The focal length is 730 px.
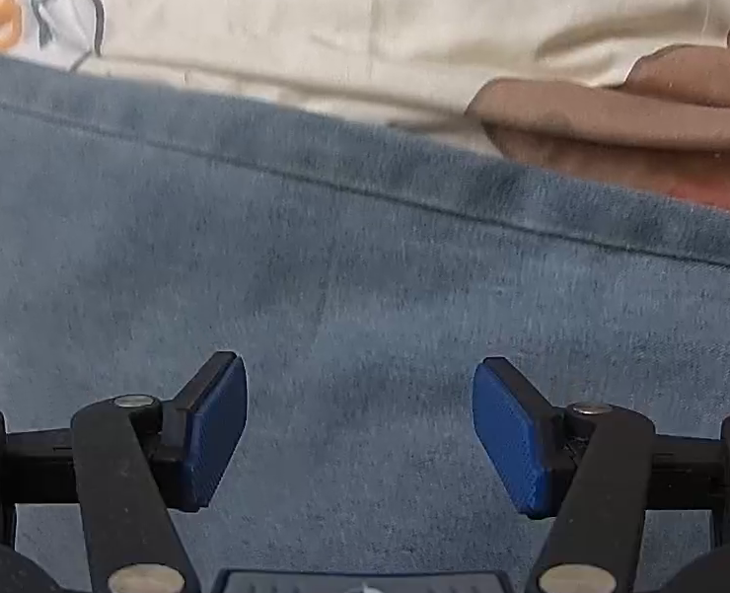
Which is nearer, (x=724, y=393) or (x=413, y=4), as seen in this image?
(x=724, y=393)

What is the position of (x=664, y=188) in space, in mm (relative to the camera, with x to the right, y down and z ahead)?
(111, -37, 252)

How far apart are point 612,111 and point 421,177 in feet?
0.24

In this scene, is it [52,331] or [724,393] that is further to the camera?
[52,331]

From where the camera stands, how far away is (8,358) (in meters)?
0.29

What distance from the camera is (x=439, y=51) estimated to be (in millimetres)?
278

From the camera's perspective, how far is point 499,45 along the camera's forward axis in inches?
10.68

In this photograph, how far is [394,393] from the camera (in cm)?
26.1

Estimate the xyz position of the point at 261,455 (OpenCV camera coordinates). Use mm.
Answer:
(-38, 60, 266)

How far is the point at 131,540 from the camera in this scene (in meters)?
0.07

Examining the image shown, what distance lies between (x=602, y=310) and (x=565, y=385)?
0.098ft

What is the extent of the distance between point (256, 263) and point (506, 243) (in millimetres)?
95

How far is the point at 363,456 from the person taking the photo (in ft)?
0.85

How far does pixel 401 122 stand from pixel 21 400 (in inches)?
7.72

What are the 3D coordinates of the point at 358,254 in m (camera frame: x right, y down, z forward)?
(-0.002, -0.016, 0.274)

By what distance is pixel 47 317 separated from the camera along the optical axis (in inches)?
11.45

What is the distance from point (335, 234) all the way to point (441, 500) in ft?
0.35

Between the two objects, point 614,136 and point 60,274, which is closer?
point 614,136

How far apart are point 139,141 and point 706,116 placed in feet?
0.74

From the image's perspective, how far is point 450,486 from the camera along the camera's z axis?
249 mm

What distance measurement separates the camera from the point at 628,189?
0.25 meters
